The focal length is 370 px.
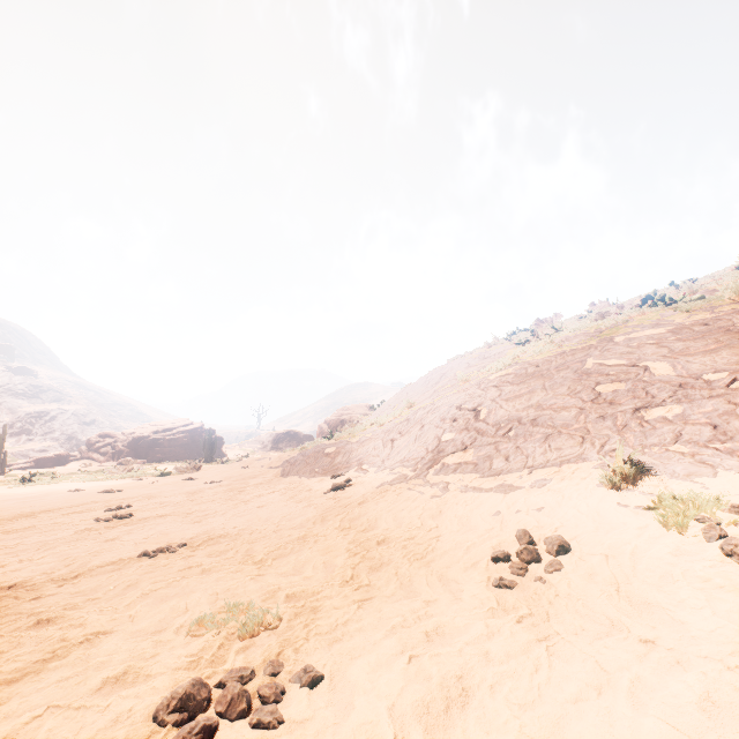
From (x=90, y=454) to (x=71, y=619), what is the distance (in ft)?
153

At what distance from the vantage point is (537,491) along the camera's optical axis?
185 inches

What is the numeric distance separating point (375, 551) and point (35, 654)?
2.84 metres

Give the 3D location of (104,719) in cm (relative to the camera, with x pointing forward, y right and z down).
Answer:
(187, -134, 177)

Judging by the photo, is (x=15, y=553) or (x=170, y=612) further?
(x=15, y=553)

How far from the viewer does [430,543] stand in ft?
13.3

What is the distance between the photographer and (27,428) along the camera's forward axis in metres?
61.1

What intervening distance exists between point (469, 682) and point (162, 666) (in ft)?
6.13

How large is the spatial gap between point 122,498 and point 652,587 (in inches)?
484

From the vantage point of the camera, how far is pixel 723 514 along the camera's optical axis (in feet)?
10.2

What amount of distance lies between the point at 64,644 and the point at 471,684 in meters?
2.78

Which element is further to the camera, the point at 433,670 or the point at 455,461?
the point at 455,461

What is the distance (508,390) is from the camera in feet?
26.5

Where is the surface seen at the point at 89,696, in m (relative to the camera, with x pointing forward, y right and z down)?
(2.08, -1.57, 1.84)

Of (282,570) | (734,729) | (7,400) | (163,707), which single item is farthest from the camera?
(7,400)

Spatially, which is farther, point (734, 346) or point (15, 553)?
point (734, 346)

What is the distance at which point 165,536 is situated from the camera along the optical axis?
584 centimetres

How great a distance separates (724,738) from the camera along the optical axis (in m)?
1.54

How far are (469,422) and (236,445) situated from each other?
53.0m

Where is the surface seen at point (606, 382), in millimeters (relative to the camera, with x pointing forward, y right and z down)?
(6336, 4069, 228)

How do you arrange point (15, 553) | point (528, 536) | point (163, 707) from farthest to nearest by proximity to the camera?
point (15, 553) → point (528, 536) → point (163, 707)

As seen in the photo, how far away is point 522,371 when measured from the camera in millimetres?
8758

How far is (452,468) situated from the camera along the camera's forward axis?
6.42m
